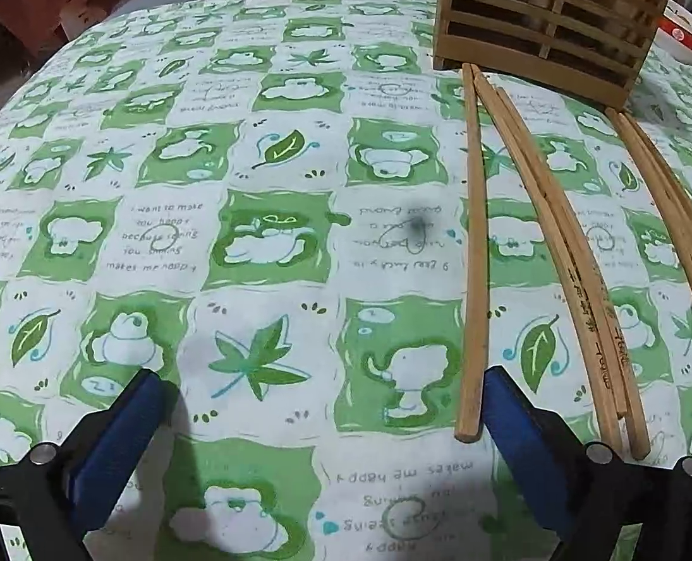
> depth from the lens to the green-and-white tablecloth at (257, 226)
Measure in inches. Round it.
5 inches
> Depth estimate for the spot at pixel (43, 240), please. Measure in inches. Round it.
5 inches
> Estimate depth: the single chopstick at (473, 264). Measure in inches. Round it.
5 inches
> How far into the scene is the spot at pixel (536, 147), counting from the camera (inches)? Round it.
7 inches
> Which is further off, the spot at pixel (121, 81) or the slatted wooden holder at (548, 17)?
the spot at pixel (121, 81)
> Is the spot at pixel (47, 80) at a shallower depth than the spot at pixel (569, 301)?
no
